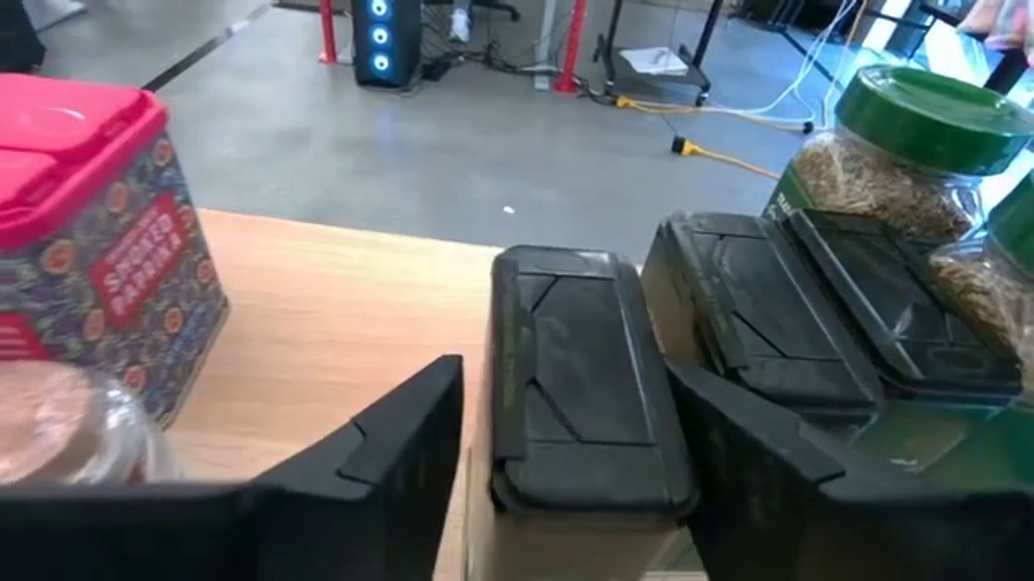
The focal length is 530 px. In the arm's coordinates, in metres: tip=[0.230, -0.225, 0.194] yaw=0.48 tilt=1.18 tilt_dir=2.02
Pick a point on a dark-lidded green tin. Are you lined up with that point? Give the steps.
Dark-lidded green tin: at (580, 363)
Where the gripper would land if lowered straight down: (564, 377)
Gap right in the image ~ -0.001 m
Gap up in the image ~ -0.011 m, ignoring height (the point only appears above the landing spot because of the viewpoint)
Image right, in the arm's axes = (cos(yaw), sin(yaw)) = (cos(0.48), sin(0.48)) = (0.887, 0.462)
Image up, in the arm's axes = (-sin(yaw), cos(yaw)) = (-0.462, 0.887)
Move = gap right * image right + gap up * image up = -0.001 * (0.887, 0.462) + (-0.011) * (-0.462, 0.887) = (0.004, -0.010) m
Target = tip + move = (0.230, -0.225) + (0.004, -0.010) = (0.234, -0.235) m
Length of the move = sqrt(0.004**2 + (-0.010)**2) = 0.011 m
Lined up (within 0.02 m)? 0.011 < 0.02, so yes
